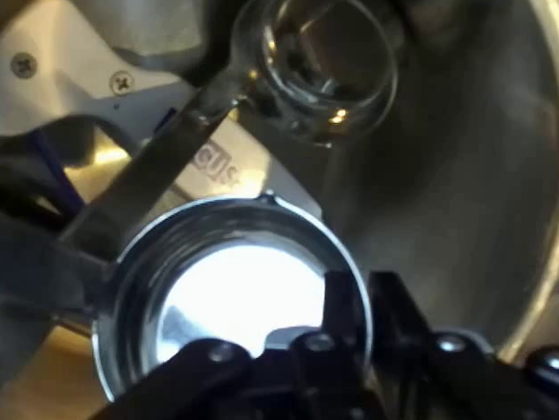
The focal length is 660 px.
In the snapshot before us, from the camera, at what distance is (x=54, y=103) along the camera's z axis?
198 mm

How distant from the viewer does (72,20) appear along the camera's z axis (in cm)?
19.4

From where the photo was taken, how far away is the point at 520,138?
0.19 meters

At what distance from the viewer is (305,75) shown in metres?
0.22

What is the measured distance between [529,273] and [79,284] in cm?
12.3

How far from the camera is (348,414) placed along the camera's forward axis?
0.10 metres

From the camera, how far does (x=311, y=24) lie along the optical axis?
21.5 centimetres

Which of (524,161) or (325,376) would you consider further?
(524,161)

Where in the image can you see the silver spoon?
[228, 306]

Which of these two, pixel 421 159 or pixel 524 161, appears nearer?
pixel 524 161

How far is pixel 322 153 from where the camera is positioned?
0.24 meters

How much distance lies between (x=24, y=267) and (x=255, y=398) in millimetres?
54

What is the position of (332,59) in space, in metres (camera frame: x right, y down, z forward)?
(0.017, -0.049, 0.221)

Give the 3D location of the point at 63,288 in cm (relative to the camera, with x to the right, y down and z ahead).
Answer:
(-4.9, 1.8, 14.5)

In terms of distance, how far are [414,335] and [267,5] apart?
0.12 m

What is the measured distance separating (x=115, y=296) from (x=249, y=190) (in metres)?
0.09

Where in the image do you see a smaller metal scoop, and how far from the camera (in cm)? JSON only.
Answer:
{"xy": [316, 64], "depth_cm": 22.2}

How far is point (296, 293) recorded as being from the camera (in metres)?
0.17

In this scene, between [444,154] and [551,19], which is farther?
[444,154]
